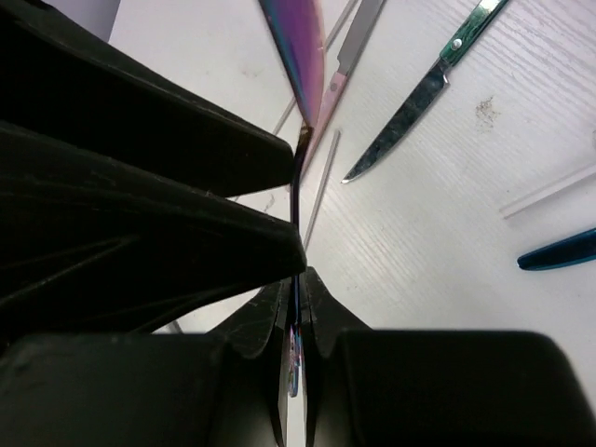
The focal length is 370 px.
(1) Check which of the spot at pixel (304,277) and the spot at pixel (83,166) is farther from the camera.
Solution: spot at pixel (304,277)
